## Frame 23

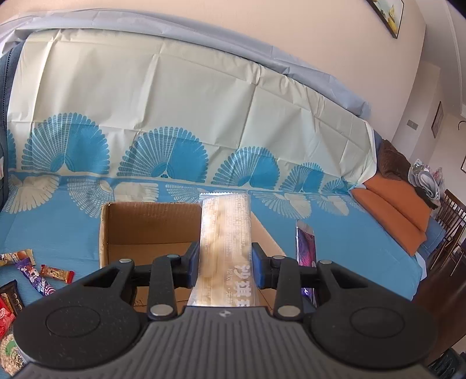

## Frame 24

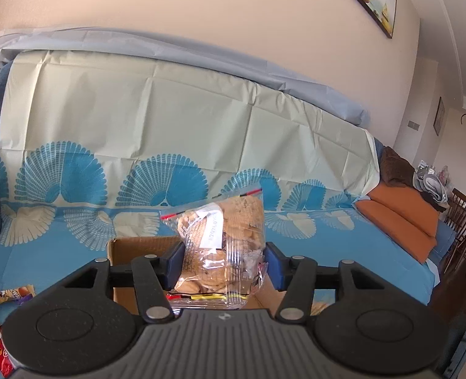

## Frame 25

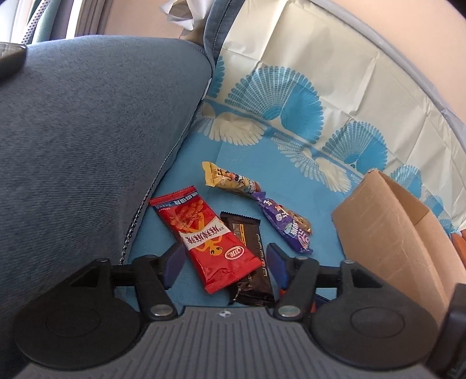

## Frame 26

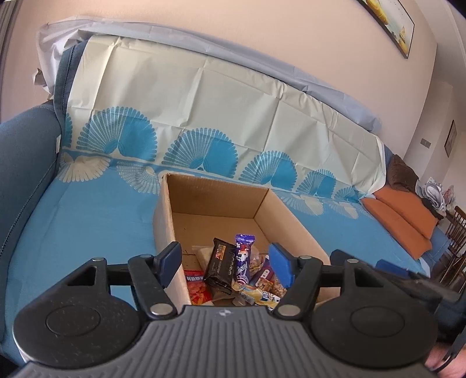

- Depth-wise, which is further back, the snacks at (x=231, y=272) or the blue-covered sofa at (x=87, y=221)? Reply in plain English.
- Given the snacks at (x=231, y=272) and the blue-covered sofa at (x=87, y=221), the farther one from the lens is the blue-covered sofa.
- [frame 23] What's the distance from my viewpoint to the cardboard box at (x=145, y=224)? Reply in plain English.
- In camera coordinates, the cardboard box at (x=145, y=224) has a depth of 14.6 inches.
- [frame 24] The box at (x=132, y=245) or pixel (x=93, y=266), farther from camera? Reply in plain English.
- Between the box at (x=132, y=245) and pixel (x=93, y=266), the object deeper in the scene is the box at (x=132, y=245).
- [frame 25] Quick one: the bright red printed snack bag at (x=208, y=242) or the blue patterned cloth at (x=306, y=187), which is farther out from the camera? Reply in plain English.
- Measured from the camera, the farther of the blue patterned cloth at (x=306, y=187) and the bright red printed snack bag at (x=208, y=242) is the blue patterned cloth.
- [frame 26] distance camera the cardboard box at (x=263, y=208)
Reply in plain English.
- Seen from the camera, the cardboard box at (x=263, y=208) lies at a depth of 22.7 inches.
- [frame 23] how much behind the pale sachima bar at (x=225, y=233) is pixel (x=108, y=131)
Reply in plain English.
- With the pale sachima bar at (x=225, y=233) set to zero depth, pixel (x=108, y=131) sits at 13.4 inches.
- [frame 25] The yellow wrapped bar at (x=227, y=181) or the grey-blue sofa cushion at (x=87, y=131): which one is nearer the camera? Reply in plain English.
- Checking the yellow wrapped bar at (x=227, y=181) against the grey-blue sofa cushion at (x=87, y=131), the one with less depth is the grey-blue sofa cushion.
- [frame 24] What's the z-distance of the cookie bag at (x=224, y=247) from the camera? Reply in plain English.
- The camera's distance to the cookie bag at (x=224, y=247) comes out to 5.4 inches.
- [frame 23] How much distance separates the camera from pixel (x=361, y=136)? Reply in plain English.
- In camera coordinates, pixel (x=361, y=136) has a depth of 39.8 inches.
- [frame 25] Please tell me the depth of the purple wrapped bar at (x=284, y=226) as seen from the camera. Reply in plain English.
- The depth of the purple wrapped bar at (x=284, y=226) is 11.4 inches.
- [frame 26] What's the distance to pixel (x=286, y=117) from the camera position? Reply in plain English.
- The camera's distance to pixel (x=286, y=117) comes out to 31.6 inches.
